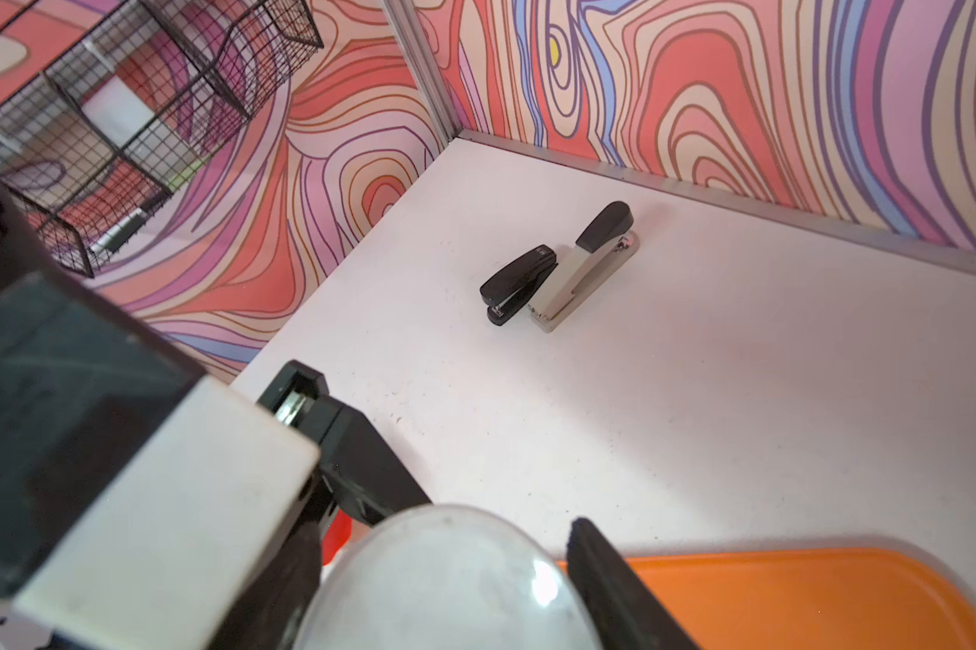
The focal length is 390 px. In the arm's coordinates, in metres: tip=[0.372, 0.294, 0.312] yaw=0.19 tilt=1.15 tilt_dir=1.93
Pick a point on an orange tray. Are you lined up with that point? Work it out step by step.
Orange tray: at (845, 607)
Going straight down, the gripper lands at: (451, 542)
Gap right in the image ~ 0.166 m
Gap up in the image ~ 0.001 m
Image right, in the arm's axes = (cos(yaw), sin(yaw)) = (cos(0.19), sin(0.19)) = (0.982, 0.189)
Image up, in the arm's axes = (-sin(yaw), cos(yaw)) = (-0.189, 0.982)
Move = gap right * image right + gap up * image up = 0.166 * (0.982, 0.189) + 0.001 * (-0.189, 0.982) = (0.163, 0.032) m
Target = tip + move = (0.372, 0.294) + (0.163, 0.032) = (0.535, 0.326) m
Length of the move = sqrt(0.163**2 + 0.032**2) = 0.166 m
Lined up (within 0.02 m)? 0.166 >= 0.02, so no
